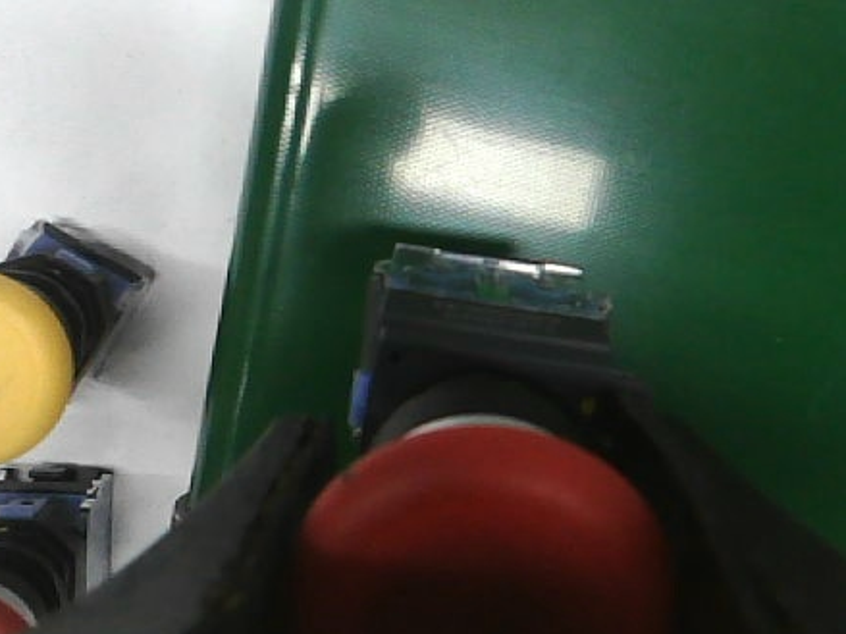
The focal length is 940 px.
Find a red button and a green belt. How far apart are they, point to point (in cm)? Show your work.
Red button: at (480, 582), depth ≈ 9.0 cm
Green belt: at (777, 191), depth ≈ 19.5 cm
Difference in the image plane ≈ 7.7 cm
Depth difference = 19.5 − 9.0 = 10.5 cm
Total distance = √(difference in the image plane² + depth difference²) = √(7.7² + 10.5²) = 13.0 cm
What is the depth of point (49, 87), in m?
0.241
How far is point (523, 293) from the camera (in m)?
0.145
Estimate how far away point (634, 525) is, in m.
0.094
